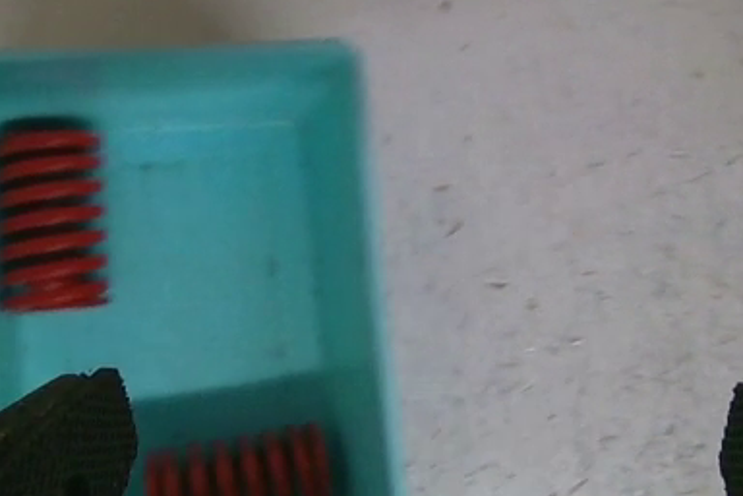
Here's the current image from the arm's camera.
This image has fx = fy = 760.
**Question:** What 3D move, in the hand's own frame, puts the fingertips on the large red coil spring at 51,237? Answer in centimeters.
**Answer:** Left: 10.7cm; down: 3.9cm; forward: 10.5cm

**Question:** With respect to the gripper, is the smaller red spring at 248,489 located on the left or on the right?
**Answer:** Left

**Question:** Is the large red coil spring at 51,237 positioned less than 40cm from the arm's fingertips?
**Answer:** Yep

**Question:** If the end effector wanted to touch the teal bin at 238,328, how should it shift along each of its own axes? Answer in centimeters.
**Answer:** Left: 6.4cm; down: 8.5cm; forward: 12.4cm

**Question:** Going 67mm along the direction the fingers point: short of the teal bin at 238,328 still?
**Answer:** Yep

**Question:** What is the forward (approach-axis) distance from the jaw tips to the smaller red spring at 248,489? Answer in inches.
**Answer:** 3.4in

